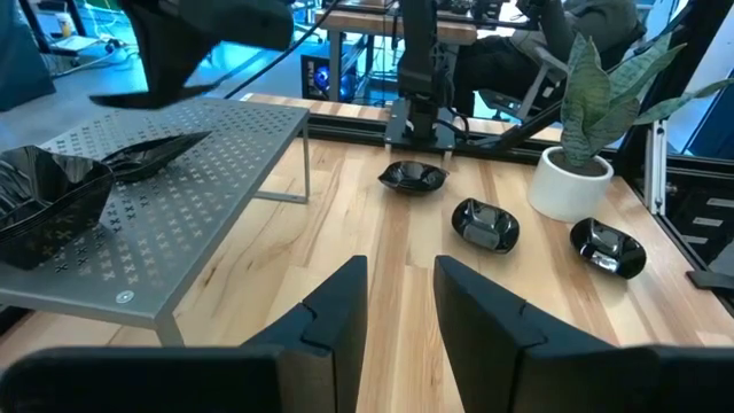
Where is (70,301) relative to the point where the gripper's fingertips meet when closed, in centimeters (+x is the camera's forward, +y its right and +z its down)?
(9.9, -18.0, 3.3)

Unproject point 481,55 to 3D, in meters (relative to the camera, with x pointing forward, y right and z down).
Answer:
(2.371, 0.716, -0.992)

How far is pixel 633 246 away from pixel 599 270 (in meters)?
0.048

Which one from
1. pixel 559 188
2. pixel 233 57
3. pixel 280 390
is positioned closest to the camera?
pixel 280 390

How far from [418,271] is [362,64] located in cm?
260.4

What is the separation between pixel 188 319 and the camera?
363 millimetres

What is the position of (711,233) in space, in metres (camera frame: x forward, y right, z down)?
(0.666, 0.620, 0.042)

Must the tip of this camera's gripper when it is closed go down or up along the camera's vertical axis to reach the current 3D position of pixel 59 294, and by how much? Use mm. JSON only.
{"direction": "down", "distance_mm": 29}

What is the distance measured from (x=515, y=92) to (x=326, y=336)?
266.4cm

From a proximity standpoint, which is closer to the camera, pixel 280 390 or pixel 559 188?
pixel 280 390

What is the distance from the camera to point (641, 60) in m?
0.433

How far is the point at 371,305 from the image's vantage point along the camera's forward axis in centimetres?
39.0

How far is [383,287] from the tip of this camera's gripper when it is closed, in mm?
309

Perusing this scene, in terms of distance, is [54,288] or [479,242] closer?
[54,288]

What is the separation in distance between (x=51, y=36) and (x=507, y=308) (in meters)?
4.801

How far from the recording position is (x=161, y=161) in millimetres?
319

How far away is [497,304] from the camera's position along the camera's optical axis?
0.243ft

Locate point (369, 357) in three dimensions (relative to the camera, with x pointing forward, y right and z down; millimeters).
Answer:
(342, 0, 136)

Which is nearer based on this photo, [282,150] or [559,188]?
[282,150]

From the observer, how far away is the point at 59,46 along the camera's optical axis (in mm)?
3335

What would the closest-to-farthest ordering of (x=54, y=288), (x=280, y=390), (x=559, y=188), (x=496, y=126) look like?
(x=280, y=390) < (x=54, y=288) < (x=559, y=188) < (x=496, y=126)

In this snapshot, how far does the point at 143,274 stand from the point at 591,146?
51.2 cm

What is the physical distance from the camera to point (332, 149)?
2.172ft

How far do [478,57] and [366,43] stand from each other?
0.845 m

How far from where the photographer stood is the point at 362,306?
0.292 feet

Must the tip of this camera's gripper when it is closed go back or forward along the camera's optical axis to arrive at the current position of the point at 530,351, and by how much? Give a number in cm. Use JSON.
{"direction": "back", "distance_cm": 5.3}

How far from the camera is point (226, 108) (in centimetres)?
43.9
